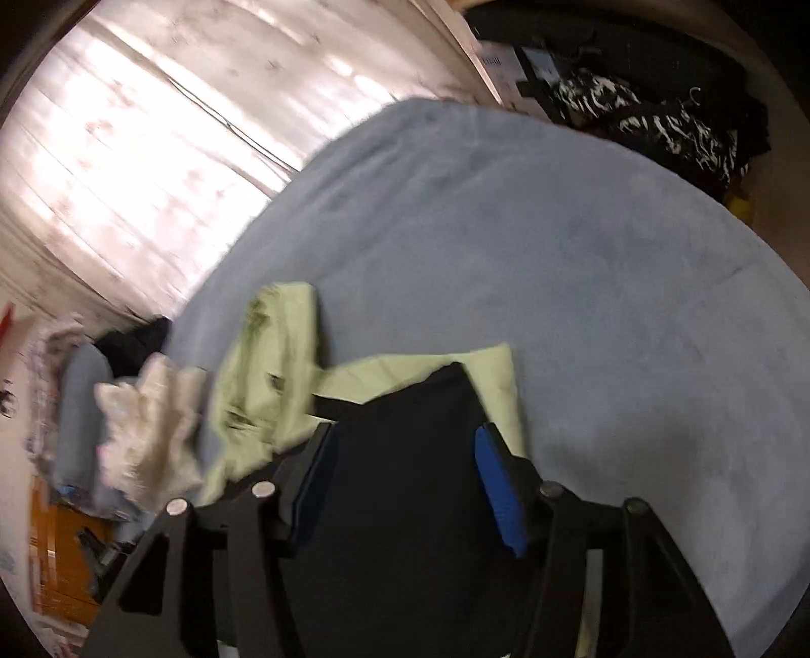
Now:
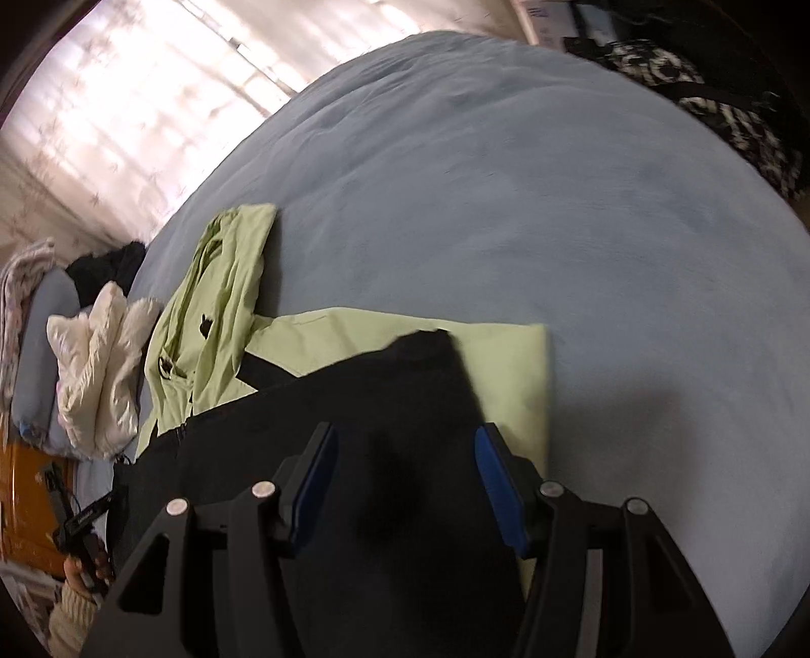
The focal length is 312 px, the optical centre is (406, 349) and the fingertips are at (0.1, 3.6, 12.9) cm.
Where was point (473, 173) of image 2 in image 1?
[459, 248]
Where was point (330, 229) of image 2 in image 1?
[362, 299]
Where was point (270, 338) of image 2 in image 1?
[333, 382]
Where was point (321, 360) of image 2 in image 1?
[376, 393]
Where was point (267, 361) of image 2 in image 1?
[335, 398]
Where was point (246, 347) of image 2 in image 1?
[315, 392]
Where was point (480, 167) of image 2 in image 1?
[464, 244]
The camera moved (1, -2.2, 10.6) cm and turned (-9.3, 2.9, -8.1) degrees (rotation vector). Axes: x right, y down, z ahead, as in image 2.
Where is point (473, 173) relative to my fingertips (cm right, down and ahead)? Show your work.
Same point in image 1: (459, 248)
Lens distortion: too large to triangulate
Depth by eye ~ 21.4 cm
Right of the camera ~ 5.2 cm
Down from the camera ~ -13.9 cm
Offset = (right, down, depth) - fingertips = (5.2, -13.9, 21.4) - (0.1, 3.6, 12.9) = (5.1, -17.5, 8.5) cm
Between the fingers? no
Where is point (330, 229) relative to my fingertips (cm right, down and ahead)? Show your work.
Same point in image 1: (362, 299)
Lens distortion: too large to triangulate
Depth by eye ~ 27.0 cm
Right of the camera ~ -7.1 cm
Down from the camera ~ -11.2 cm
Offset = (right, down, depth) - fingertips = (-7.1, -11.2, 27.0) - (0.1, 3.6, 12.9) = (-7.2, -14.8, 14.1) cm
Between the fingers? no
